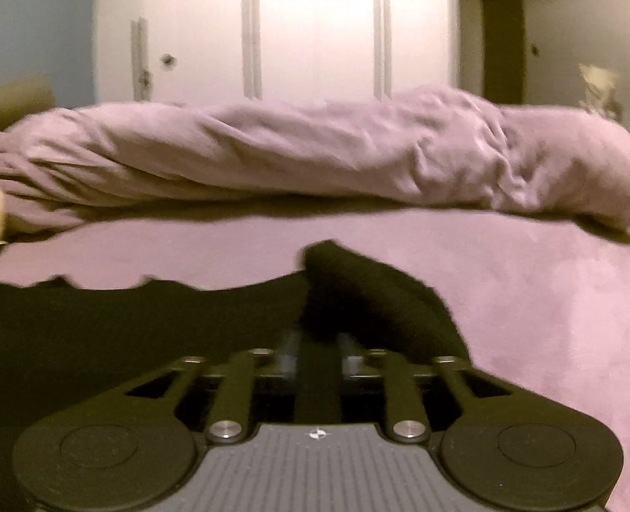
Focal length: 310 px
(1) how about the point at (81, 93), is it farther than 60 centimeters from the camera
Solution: Yes
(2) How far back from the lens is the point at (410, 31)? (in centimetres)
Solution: 147 centimeters
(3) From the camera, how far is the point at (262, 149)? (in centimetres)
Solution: 37 centimeters
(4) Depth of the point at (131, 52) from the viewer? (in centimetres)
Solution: 151 centimeters
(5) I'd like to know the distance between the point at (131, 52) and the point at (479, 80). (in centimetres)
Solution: 351 centimeters
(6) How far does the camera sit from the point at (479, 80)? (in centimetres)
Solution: 284 centimeters
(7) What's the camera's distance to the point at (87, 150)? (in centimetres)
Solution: 42 centimeters
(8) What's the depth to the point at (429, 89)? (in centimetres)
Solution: 66 centimeters
